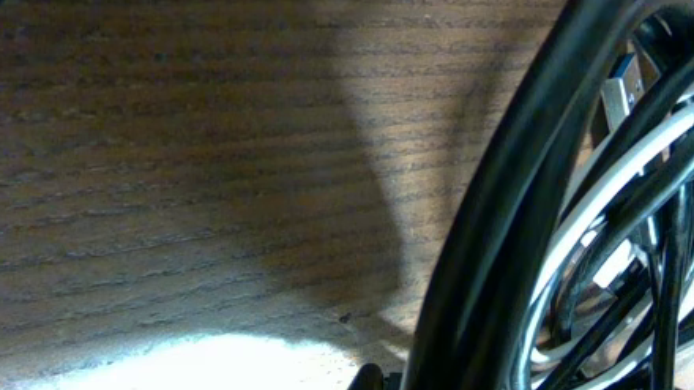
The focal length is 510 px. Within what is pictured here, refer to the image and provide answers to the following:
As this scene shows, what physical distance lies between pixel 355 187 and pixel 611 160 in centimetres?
4.5

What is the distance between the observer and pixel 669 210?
98mm

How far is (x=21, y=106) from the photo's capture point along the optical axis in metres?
0.063

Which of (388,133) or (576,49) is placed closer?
(576,49)

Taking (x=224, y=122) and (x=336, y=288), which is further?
(x=336, y=288)

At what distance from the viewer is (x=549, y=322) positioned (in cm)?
11.1

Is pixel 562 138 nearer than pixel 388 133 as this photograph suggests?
Yes

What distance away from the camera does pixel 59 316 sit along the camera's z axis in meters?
0.076

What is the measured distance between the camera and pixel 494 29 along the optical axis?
83mm

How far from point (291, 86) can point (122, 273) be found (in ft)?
0.118

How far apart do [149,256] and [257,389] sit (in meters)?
0.036

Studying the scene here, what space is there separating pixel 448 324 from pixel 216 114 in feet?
0.138

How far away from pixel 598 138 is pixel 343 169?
55mm

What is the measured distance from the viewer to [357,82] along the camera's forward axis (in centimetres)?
7.8

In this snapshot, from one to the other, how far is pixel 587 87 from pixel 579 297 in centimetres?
6.8

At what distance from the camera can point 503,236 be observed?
64 mm

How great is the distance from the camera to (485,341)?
0.066m

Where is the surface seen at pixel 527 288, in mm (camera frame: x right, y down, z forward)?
(24, 12, 66)

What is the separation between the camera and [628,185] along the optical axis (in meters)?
0.089

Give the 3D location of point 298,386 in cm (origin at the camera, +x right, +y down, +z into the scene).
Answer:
(-0.9, 3.8, 10.2)

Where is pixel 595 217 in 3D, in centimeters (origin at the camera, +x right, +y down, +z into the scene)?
(4.4, 0.4, 8.5)
